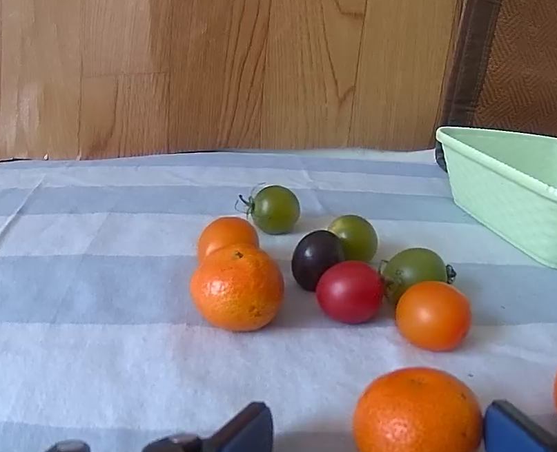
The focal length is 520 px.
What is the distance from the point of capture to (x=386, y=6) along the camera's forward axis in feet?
1.495

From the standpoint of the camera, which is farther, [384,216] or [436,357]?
[384,216]

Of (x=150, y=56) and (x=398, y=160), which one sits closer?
(x=150, y=56)

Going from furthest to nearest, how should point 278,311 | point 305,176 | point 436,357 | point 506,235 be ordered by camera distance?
point 305,176 → point 506,235 → point 278,311 → point 436,357

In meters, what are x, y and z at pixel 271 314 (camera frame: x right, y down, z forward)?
(-0.003, 0.036, 0.210)

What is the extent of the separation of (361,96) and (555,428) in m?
0.392

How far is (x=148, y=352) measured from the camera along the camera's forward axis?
20.1 centimetres

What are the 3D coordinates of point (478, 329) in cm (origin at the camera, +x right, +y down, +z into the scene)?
(9.3, 4.7, 22.3)

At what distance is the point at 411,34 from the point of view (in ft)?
1.539

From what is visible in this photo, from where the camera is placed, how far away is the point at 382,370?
196mm

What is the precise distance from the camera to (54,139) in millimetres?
467

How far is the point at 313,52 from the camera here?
47.3cm

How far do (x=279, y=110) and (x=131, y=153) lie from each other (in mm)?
149

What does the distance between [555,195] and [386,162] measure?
0.239 metres

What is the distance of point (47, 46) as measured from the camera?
0.440 meters

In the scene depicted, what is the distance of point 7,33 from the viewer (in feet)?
1.403

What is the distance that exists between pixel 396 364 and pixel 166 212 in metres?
0.191

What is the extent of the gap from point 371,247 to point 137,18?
325 mm

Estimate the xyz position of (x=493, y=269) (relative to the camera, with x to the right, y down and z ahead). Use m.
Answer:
(0.124, 0.024, 0.279)

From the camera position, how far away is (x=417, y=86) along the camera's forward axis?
0.493 metres

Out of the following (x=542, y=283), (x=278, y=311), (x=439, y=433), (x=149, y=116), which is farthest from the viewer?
(x=149, y=116)

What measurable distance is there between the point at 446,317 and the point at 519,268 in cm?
11.3

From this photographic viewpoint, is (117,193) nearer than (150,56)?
Yes
